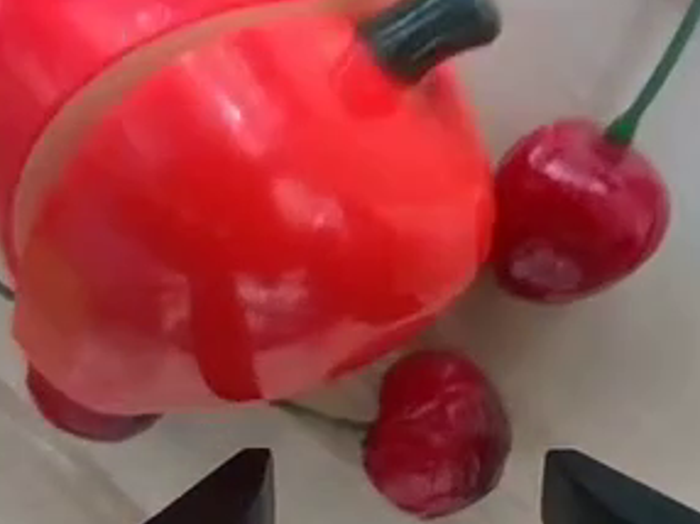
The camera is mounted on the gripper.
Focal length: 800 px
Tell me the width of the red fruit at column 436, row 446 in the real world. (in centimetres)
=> 1.9 cm
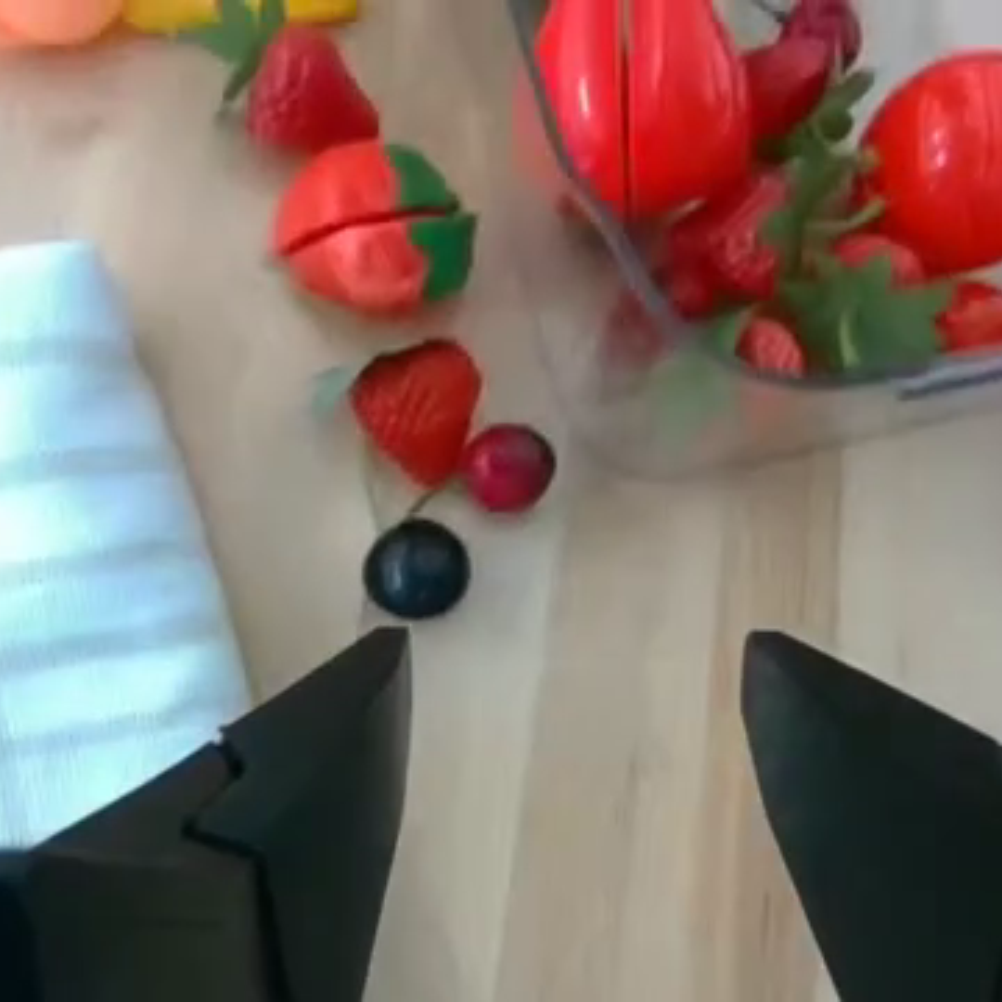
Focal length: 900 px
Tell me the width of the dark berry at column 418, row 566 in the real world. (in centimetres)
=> 2.4 cm
